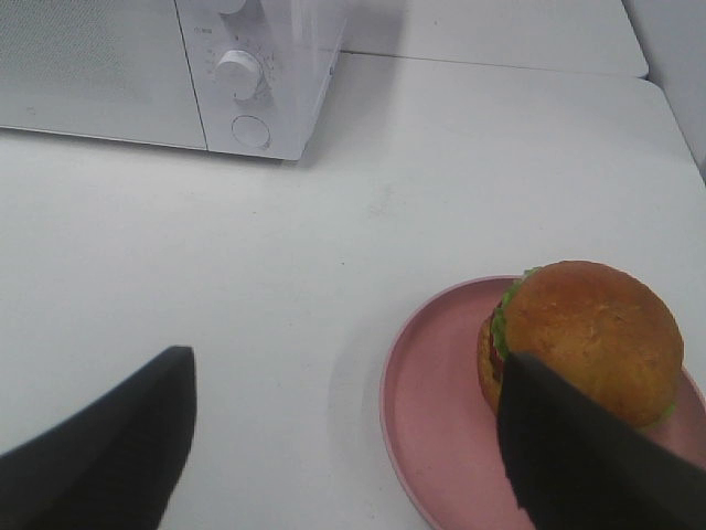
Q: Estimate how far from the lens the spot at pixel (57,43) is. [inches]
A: 18.6 in from the camera.
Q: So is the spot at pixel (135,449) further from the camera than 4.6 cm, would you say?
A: Yes.
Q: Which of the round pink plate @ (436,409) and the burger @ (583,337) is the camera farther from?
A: The round pink plate is further.
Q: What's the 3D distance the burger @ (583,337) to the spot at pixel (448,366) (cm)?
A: My estimate is 12.4 cm.
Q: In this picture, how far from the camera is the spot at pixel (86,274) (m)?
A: 0.452 m.
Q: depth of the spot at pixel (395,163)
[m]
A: 0.554 m from the camera.
